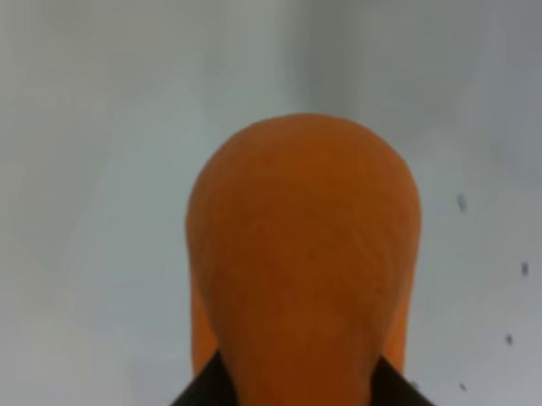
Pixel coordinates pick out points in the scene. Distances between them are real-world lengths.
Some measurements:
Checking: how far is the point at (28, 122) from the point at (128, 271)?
About 8.6 centimeters
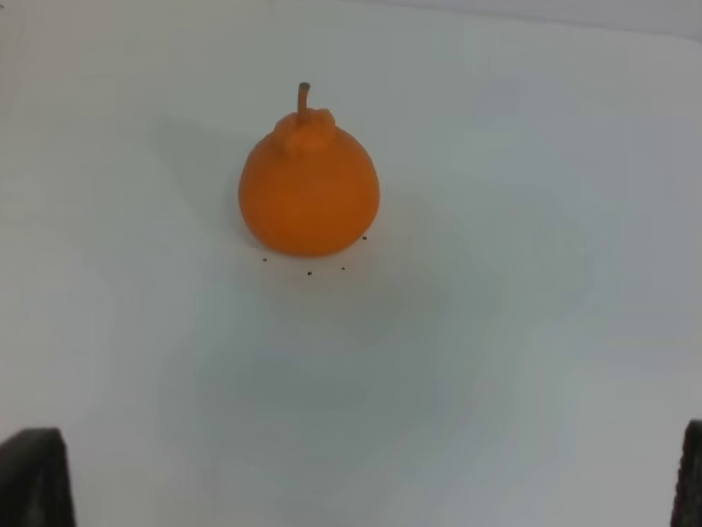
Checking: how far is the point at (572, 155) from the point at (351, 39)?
About 20.4 centimeters
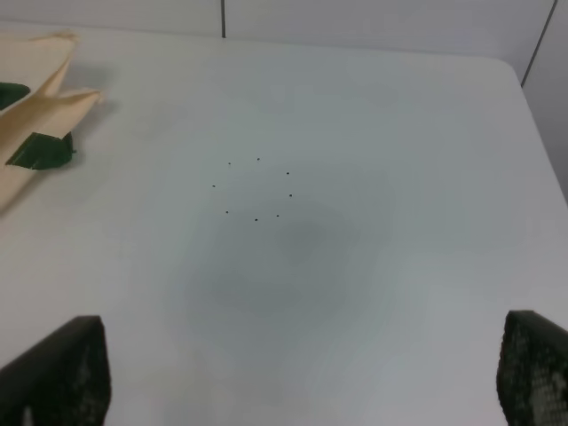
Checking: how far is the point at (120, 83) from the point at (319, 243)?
About 32.4 centimeters
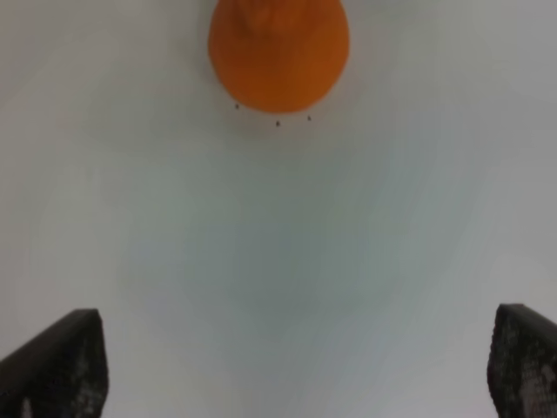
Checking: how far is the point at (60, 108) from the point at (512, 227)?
About 30.4 centimeters
